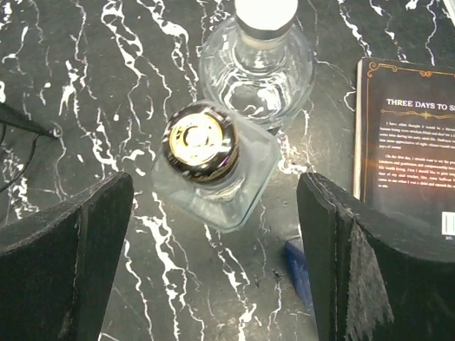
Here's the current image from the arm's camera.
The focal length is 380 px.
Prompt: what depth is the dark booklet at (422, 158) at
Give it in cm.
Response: around 40cm

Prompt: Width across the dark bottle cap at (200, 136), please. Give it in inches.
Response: around 1in

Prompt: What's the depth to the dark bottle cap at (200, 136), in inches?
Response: around 5in

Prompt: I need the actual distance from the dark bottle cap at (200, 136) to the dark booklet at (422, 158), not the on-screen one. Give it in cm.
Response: around 34cm

